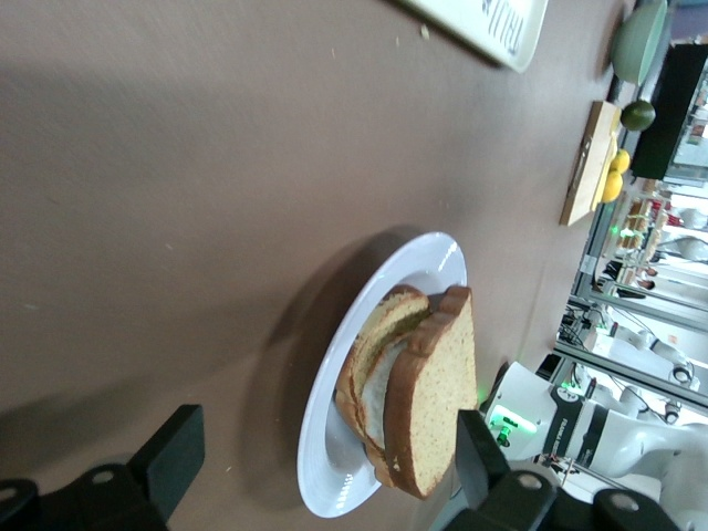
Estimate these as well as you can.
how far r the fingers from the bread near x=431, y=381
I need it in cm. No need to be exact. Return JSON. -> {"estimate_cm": 13}
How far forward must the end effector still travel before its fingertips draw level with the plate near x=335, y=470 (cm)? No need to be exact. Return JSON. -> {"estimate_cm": 13}
